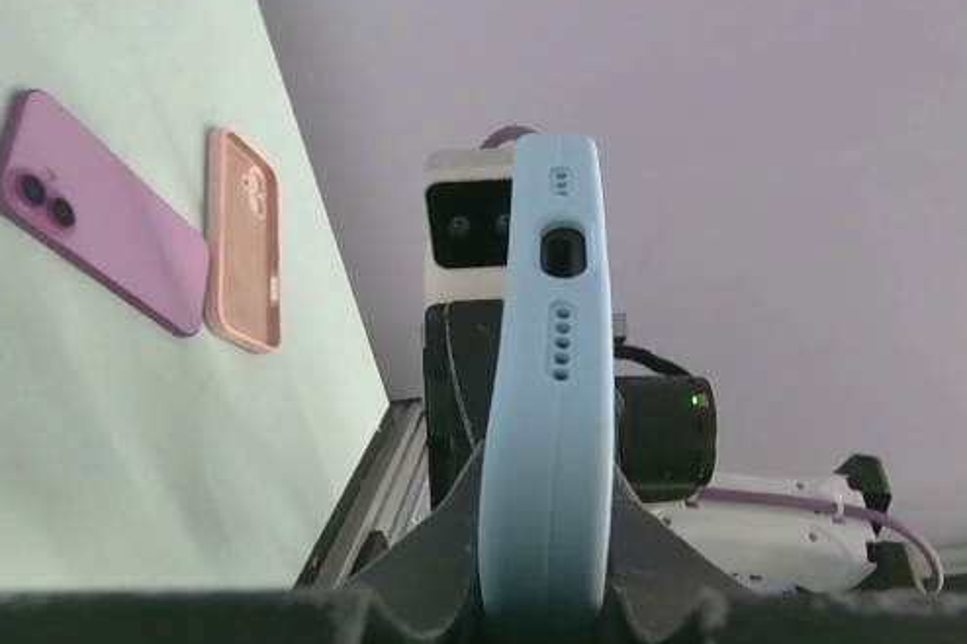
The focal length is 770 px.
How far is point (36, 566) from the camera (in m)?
0.325
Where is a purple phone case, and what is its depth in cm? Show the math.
Position in the image: (128, 237)
Opposite edges: (5, 135), (202, 310)
Size in pixels = √((202 − 5)² + (310 − 135)²) = 264 px
Actual size ≈ 14.5 cm
Depth = focal length × actual size / size in pixels = 770 × 14.5 / 264 = 42.3 cm
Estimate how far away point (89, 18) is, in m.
0.412
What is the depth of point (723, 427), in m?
0.862
